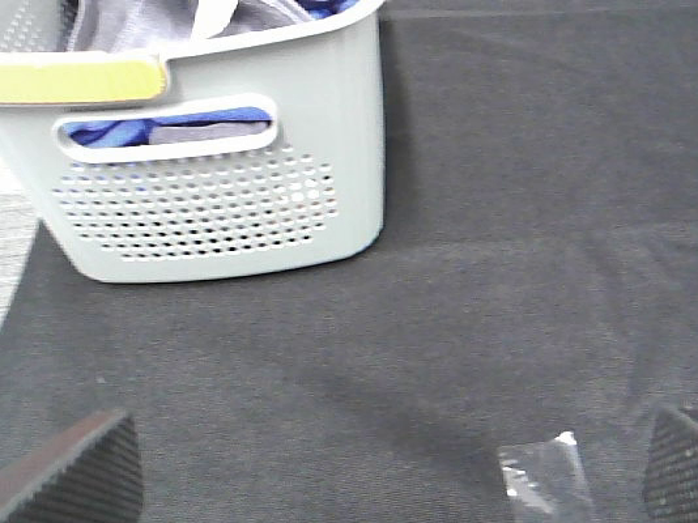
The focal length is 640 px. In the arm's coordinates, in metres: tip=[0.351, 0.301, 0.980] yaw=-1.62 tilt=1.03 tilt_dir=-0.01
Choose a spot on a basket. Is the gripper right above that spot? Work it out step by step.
Basket: pixel (216, 196)
Spot straight below the gripper: below the image
Gap right in the image ≈ -0.120 m
Gap up in the image ≈ 0.248 m
Image right, in the arm's axes = (cos(yaw), sin(yaw)) = (cos(-1.62), sin(-1.62)) = (-0.049, -0.999)
Image up, in the arm's axes = (-sin(yaw), cos(yaw)) = (0.999, -0.049)
Move = gap right * image right + gap up * image up = -0.120 * (-0.049, -0.999) + 0.248 * (0.999, -0.049) = (0.254, 0.108) m
Target = tip + move = (0.351, 0.301) + (0.254, 0.108) = (0.605, 0.409) m
Length of the move = sqrt(0.254^2 + 0.108^2) = 0.276 m
Lined up (within 0.02 m)? 0.276 >= 0.02, so no
